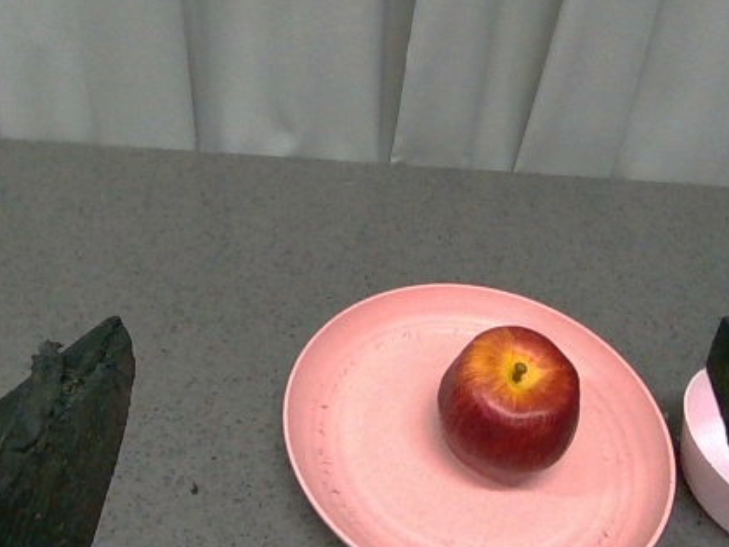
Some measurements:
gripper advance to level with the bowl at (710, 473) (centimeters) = 17.3
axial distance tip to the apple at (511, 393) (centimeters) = 19.1
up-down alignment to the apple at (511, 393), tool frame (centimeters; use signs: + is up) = -19.9
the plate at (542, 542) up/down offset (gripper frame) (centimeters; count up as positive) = -27.1
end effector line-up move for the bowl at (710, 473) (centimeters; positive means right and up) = (18.6, -24.1)
